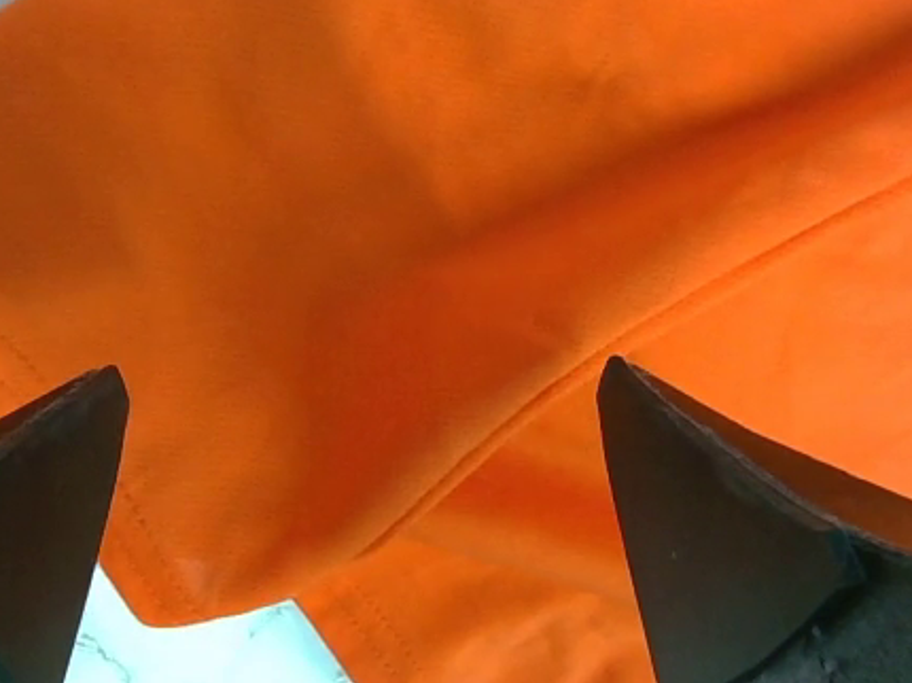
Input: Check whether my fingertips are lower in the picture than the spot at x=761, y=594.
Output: no
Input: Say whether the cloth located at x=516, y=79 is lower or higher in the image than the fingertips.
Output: higher
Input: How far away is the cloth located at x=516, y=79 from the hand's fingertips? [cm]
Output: 7.0 cm
